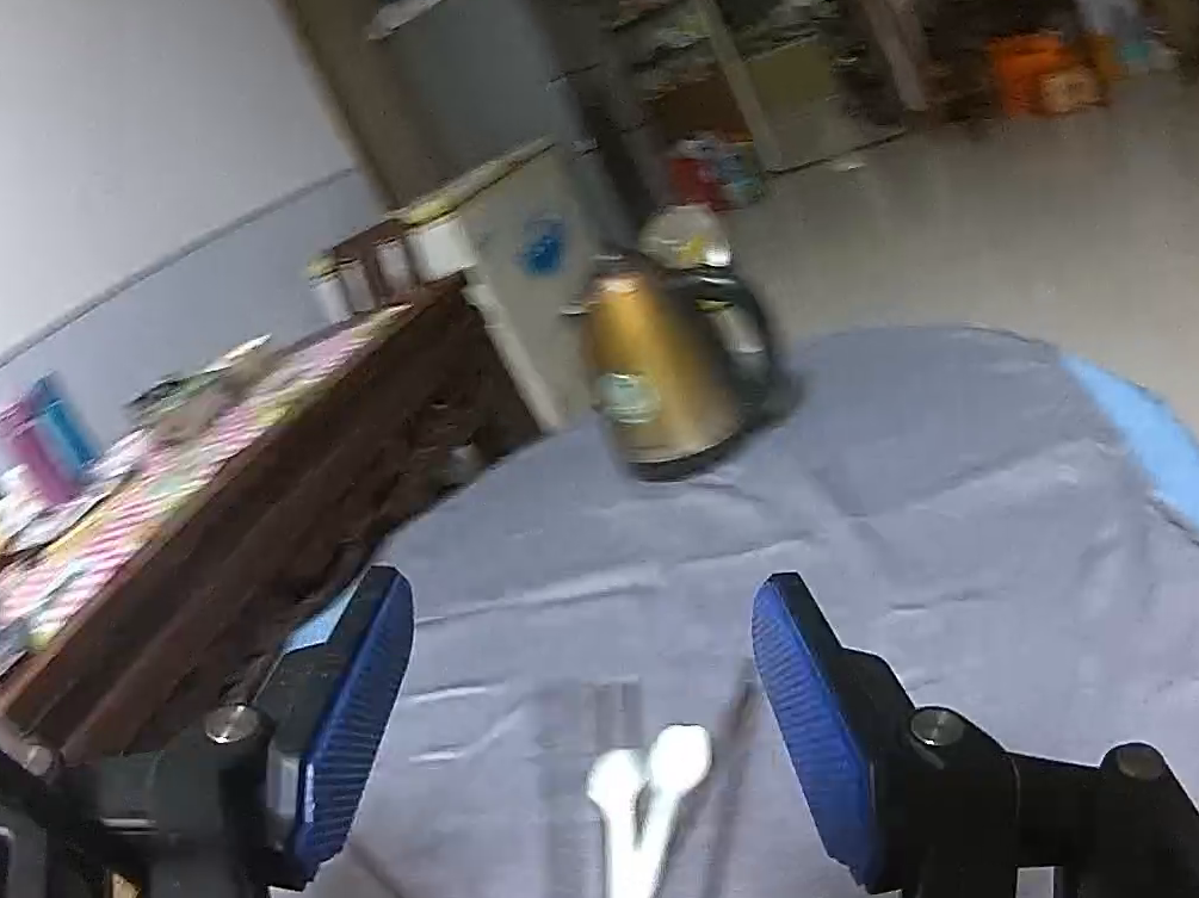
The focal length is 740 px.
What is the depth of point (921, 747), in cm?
7.1
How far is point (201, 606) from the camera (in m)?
0.66
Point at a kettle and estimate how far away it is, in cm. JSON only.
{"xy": [678, 395], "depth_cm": 70.7}
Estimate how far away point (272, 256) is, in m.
2.18
